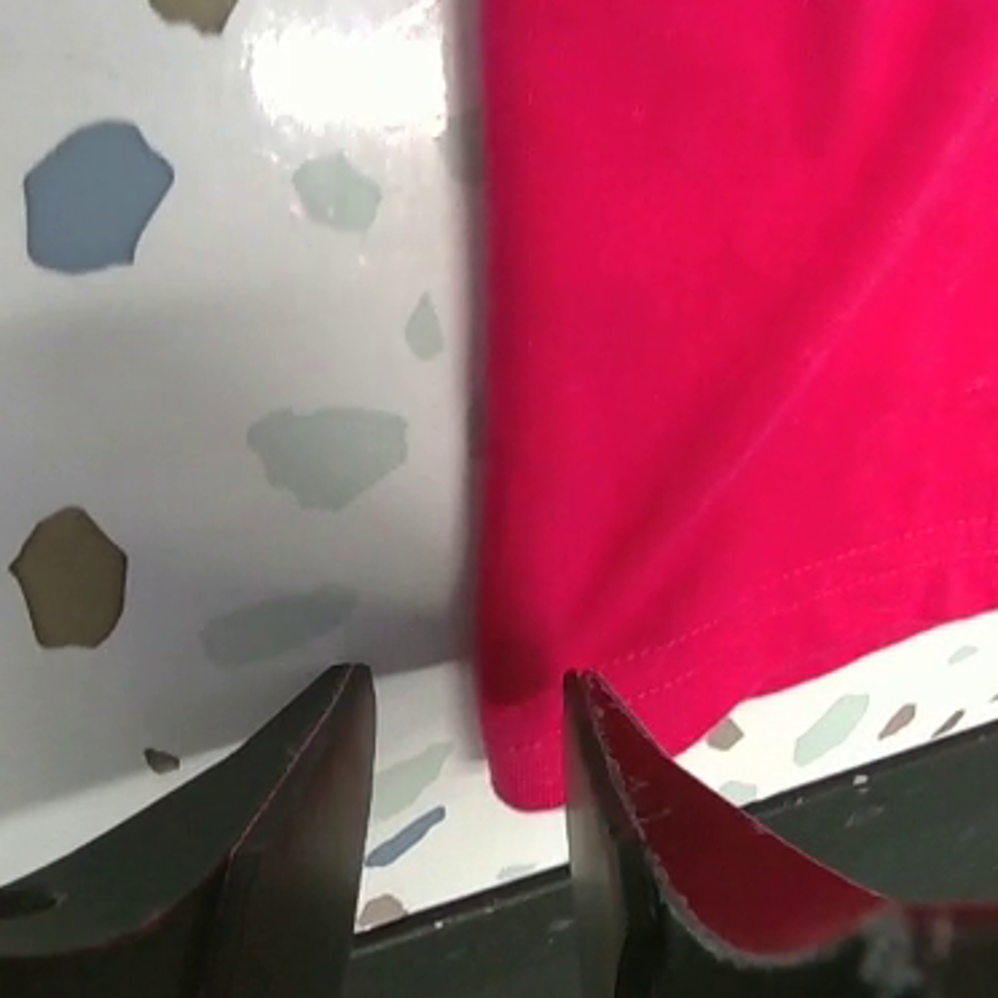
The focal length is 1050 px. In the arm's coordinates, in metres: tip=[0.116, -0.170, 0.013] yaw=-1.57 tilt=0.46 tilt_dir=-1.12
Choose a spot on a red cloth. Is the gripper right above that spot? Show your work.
Red cloth: at (924, 186)
Going straight down, the gripper lands at: (443, 647)
Offset right in the picture ≈ 0.065 m
Offset up in the picture ≈ 0.063 m
Picture right, in the arm's axes = (cos(yaw), sin(yaw)) = (cos(-1.57), sin(-1.57)) = (0.001, -1.000)
Picture up, in the arm's axes = (-sin(yaw), cos(yaw)) = (1.000, 0.001)
Move = offset right × picture right + offset up × picture up = 0.065 × (0.001, -1.000) + 0.063 × (1.000, 0.001) = (0.063, -0.065) m
Target = tip + move = (0.116, -0.170) + (0.063, -0.065) = (0.179, -0.235) m
Length of the move = √(0.063² + (-0.065)²) = 0.091 m
Lined up (within 0.02 m)? 0.091 ≥ 0.02, so no
